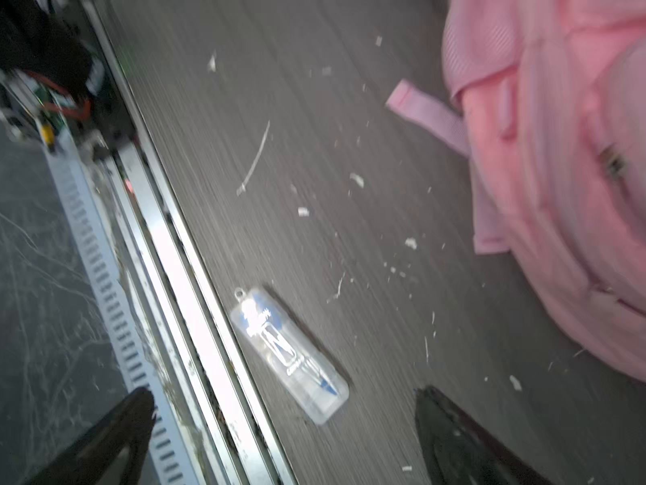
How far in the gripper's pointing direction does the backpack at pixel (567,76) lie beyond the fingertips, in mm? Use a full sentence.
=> To be level with the backpack at pixel (567,76), the gripper must still advance 141 mm.
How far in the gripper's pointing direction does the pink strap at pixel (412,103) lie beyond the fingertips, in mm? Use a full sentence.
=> To be level with the pink strap at pixel (412,103), the gripper must still advance 227 mm.
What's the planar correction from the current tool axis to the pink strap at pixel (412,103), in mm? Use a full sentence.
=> To line the gripper up with the pink strap at pixel (412,103) in its own frame, it should move 107 mm to the right and 84 mm up.
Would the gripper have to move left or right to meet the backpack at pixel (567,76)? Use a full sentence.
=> Relative to my fingers, the backpack at pixel (567,76) is on my right.
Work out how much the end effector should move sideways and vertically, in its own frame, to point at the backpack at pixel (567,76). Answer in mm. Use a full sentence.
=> The sideways and vertical offset from the gripper's axis to the backpack at pixel (567,76) is 172 mm to the right and 100 mm up.
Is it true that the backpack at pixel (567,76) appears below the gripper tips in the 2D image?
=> No.
